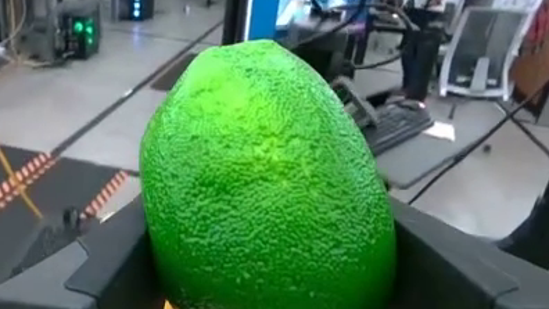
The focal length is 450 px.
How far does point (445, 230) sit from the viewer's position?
8.4 centimetres

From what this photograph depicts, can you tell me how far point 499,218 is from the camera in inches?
116.75

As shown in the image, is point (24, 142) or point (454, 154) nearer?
point (454, 154)

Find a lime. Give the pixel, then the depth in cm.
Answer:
[266, 201], 7.6 cm

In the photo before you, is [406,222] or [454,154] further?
[454,154]

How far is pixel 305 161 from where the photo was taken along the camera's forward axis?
0.257 feet

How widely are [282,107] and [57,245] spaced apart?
1.34 metres

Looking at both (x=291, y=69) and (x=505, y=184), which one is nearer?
(x=291, y=69)

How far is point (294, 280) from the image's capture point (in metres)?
0.08

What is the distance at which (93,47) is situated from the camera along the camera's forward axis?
15.058 feet

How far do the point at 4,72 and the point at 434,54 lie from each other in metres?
3.71

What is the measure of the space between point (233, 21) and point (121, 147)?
1.91m

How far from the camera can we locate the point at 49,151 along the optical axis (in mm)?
2794

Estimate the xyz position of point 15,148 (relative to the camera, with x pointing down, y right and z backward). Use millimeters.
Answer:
(-33, -1689, -2762)

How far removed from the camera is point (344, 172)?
3.21 inches

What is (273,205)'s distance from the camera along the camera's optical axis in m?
0.08

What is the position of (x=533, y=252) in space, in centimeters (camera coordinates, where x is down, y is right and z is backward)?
(14.1, 37.0, -69.5)
